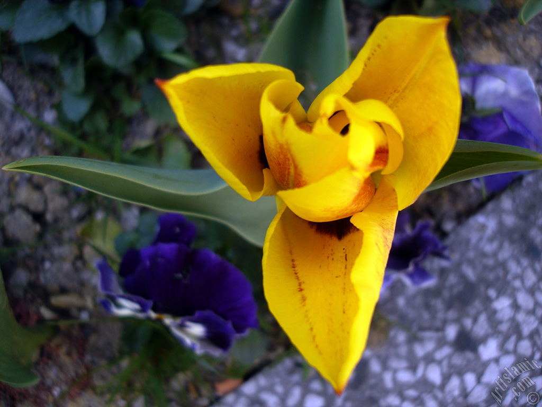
estimated depth of the yellow tulip petal seen at (330, 281):
5.6 in.
the green tulip leaf seen at (160, 189) distance from viewpoint:
6.7 in.
depth offset the pebble seen at (70, 301) relative to the yellow tulip seen at (331, 171):
6.0 in.
depth to the blurred purple flower seen at (181, 289):
8.8 in.
the surface at (14, 184) observed depth:
11.1 in.
camera range to the surface at (488, 107):
10.3 in.
